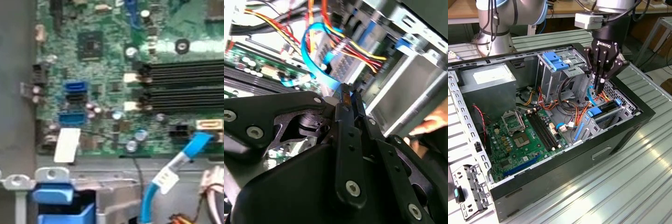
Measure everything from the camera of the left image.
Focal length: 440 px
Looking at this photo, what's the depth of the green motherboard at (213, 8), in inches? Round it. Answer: 13in
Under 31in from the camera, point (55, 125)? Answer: yes
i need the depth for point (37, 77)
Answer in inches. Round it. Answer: 14in
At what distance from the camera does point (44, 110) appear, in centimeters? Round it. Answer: 36cm
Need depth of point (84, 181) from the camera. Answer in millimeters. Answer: 211mm
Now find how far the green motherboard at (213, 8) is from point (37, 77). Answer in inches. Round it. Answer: 6in
